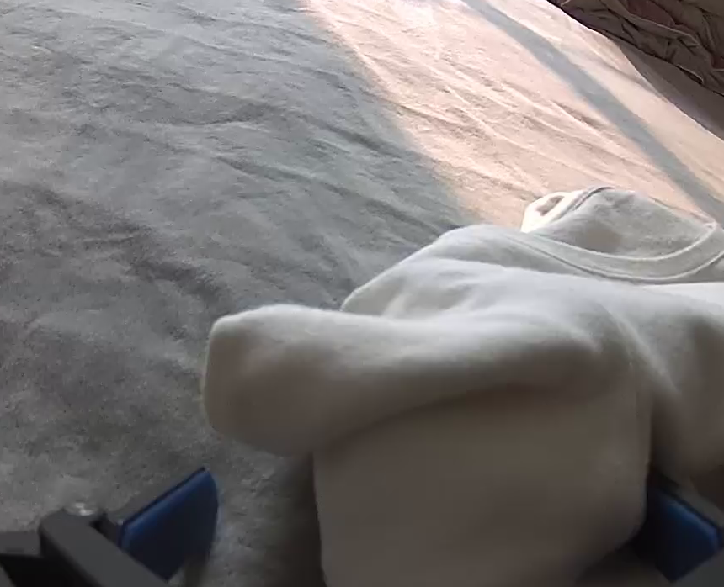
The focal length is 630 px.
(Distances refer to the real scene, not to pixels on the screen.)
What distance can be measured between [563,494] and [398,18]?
1.586ft

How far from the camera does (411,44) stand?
0.46 metres

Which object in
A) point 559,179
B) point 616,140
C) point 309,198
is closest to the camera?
point 309,198

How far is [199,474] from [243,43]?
0.973 feet

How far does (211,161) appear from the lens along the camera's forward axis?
0.25 m

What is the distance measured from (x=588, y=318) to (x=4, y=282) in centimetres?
16.2

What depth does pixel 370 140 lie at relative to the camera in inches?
12.43

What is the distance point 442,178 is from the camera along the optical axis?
12.16 inches

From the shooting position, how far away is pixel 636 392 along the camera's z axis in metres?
0.11

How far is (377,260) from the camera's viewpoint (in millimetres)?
237

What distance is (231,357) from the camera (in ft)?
0.39

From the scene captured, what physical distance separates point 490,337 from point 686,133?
0.61 metres

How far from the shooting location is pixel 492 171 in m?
0.34

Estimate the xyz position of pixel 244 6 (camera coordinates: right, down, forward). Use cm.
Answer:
(-8.6, -20.4, 41.1)

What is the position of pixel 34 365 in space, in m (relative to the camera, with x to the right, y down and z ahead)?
(-0.090, 0.018, 0.154)

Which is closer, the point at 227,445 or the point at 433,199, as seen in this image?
the point at 227,445

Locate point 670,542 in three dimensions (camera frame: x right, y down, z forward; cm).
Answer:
(5.5, 4.4, 9.7)

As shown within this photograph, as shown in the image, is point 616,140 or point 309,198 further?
point 616,140

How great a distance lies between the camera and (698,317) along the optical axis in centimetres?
13.4

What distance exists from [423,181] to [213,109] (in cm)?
10.7

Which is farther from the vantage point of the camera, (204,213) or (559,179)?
(559,179)

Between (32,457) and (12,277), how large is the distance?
0.206 feet

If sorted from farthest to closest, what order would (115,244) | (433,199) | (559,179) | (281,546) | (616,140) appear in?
(616,140)
(559,179)
(433,199)
(115,244)
(281,546)
